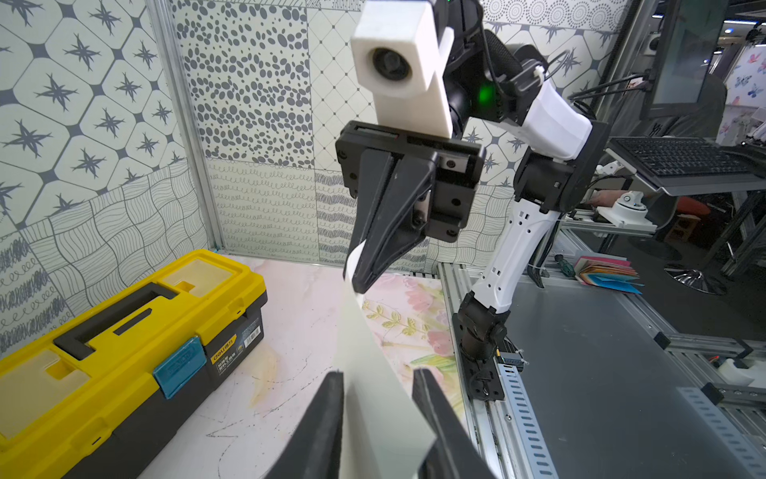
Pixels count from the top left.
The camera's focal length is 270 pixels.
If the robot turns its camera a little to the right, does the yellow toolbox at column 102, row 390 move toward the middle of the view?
No
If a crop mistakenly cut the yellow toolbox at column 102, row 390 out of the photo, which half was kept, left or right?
Right
